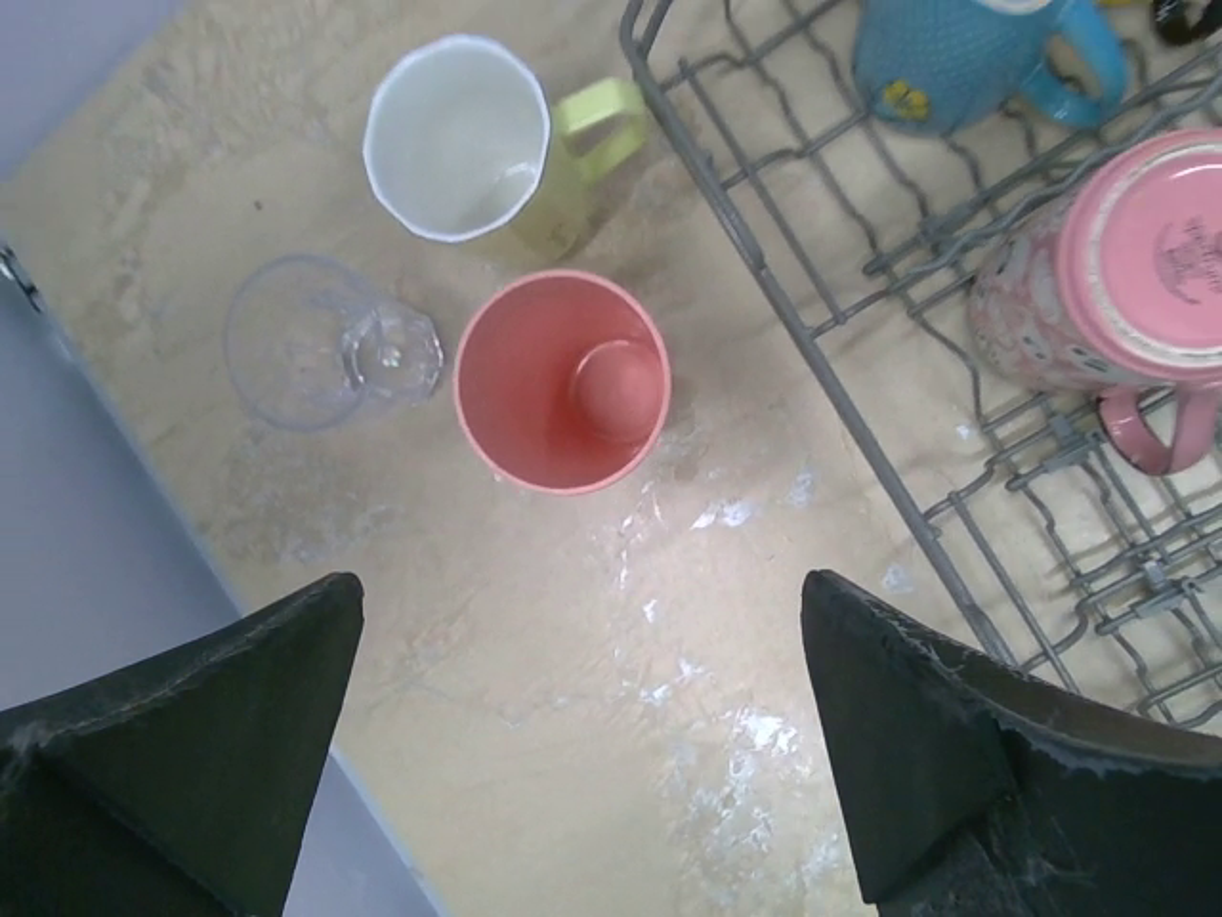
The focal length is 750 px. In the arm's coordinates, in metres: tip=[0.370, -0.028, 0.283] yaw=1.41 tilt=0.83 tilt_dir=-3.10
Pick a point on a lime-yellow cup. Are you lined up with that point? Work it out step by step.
Lime-yellow cup: pixel (459, 136)
Going straight down, the gripper lands at: (703, 498)
Error right in the picture: about -0.110 m
Error up in the picture: about 0.176 m
Picture right, in the arm's axes = (cos(yaw), sin(yaw)) = (cos(1.41), sin(1.41)) = (0.160, 0.987)
Picture up, in the arm's axes = (-sin(yaw), cos(yaw)) = (-0.987, 0.160)
Move = error right * picture right + error up * picture up = -0.110 * (0.160, 0.987) + 0.176 * (-0.987, 0.160) = (-0.191, -0.080) m
Goal = tip + move = (0.370, -0.028) + (-0.191, -0.080) = (0.179, -0.108) m
Distance to move = sqrt((-0.191)^2 + (-0.080)^2) = 0.207 m
Lined up (within 0.02 m)? 0.207 >= 0.02, so no
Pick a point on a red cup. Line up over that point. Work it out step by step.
Red cup: pixel (566, 381)
Going straight down, the gripper lands at: (703, 498)
Error right in the picture: about -0.074 m
Error up in the picture: about 0.064 m
Picture right, in the arm's axes = (cos(yaw), sin(yaw)) = (cos(1.41), sin(1.41)) = (0.160, 0.987)
Picture up, in the arm's axes = (-sin(yaw), cos(yaw)) = (-0.987, 0.160)
Move = error right * picture right + error up * picture up = -0.074 * (0.160, 0.987) + 0.064 * (-0.987, 0.160) = (-0.075, -0.063) m
Goal = tip + move = (0.370, -0.028) + (-0.075, -0.063) = (0.295, -0.091) m
Distance to move = sqrt((-0.075)^2 + (-0.063)^2) = 0.098 m
Already lined up (within 0.02 m)? 0.098 >= 0.02, so no
